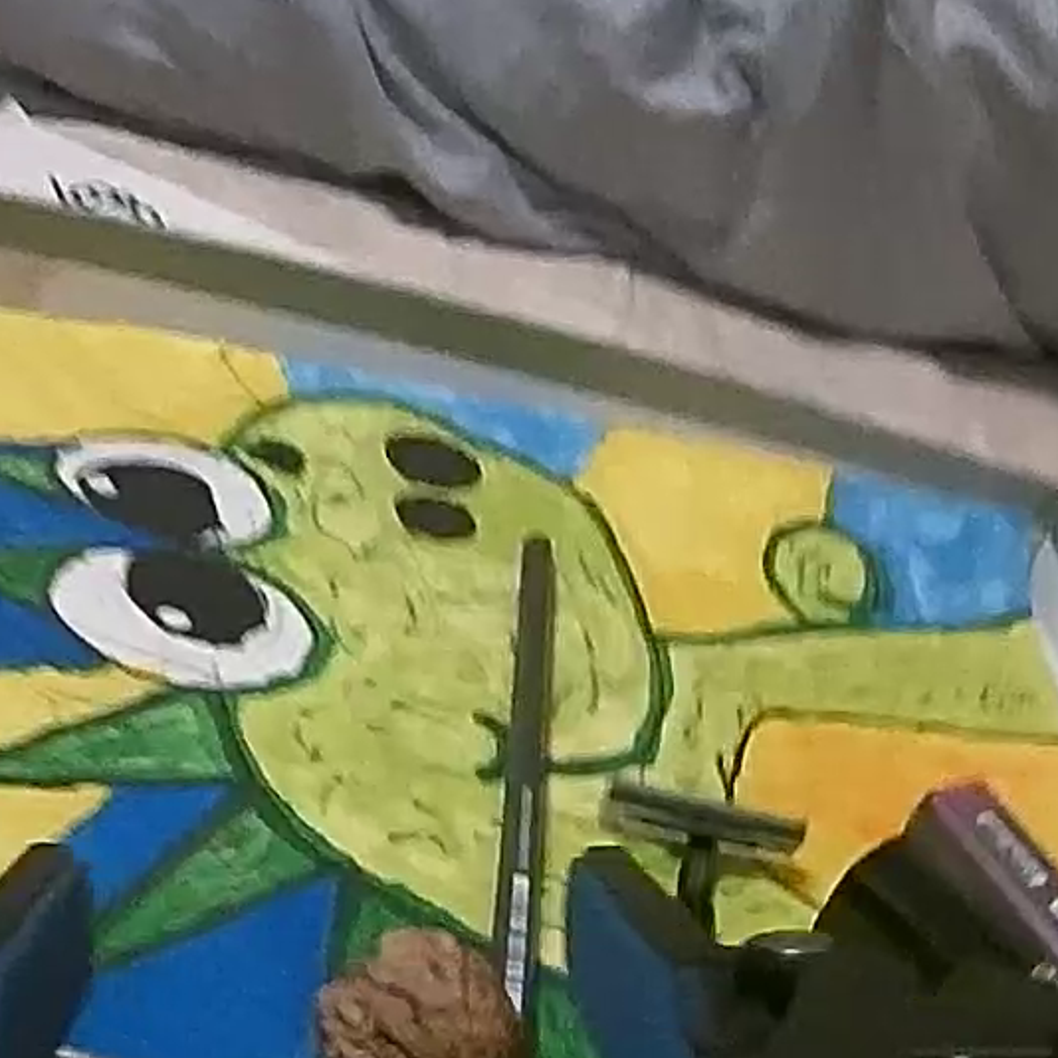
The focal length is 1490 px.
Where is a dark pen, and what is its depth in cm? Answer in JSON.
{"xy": [526, 745], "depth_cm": 29.4}
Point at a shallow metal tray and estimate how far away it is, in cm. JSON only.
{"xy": [512, 329], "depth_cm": 39.9}
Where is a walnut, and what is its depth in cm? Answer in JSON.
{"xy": [423, 1023], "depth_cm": 20.6}
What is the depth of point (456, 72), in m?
0.517
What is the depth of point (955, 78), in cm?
46.2
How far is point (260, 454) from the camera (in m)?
0.366
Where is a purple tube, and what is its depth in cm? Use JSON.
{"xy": [1027, 864], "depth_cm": 27.5}
